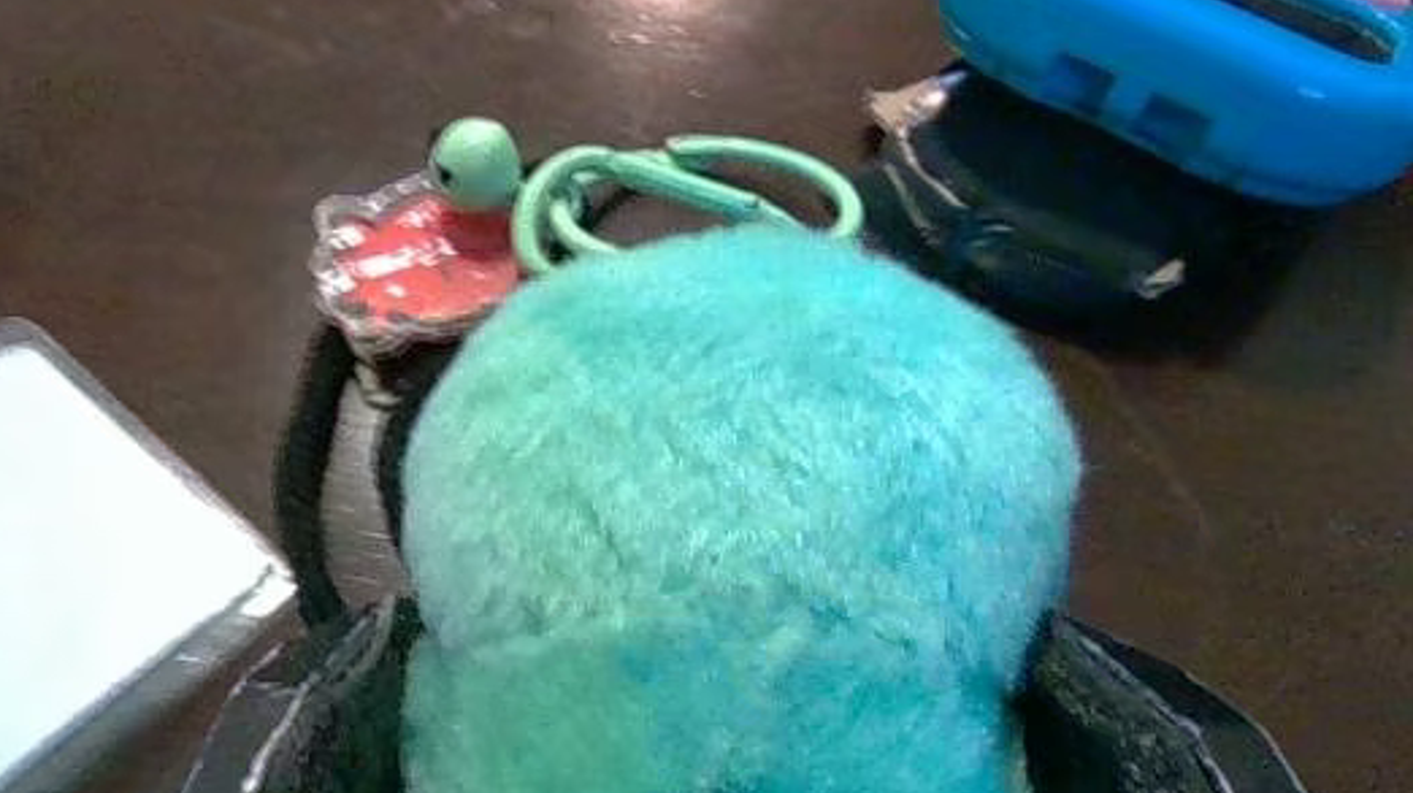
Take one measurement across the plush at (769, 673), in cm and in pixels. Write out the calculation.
Physical size ≈ 4.9 cm
Edge pixels: (411, 668), (1018, 678)
Apparent size = √((1018 − 411)² + (678 − 668)²) = 607 px
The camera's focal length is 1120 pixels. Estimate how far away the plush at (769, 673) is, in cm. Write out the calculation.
Depth = focal length × physical size ÷ apparent size = 1120 × 4.9 ÷ 607 = 9.0 cm
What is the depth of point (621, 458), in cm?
8.5
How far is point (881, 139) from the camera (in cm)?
20.2
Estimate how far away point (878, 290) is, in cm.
9.5
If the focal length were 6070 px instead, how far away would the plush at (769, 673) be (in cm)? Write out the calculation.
Depth = focal length × physical size ÷ apparent size = 6070 × 4.9 ÷ 607 = 49.0 cm
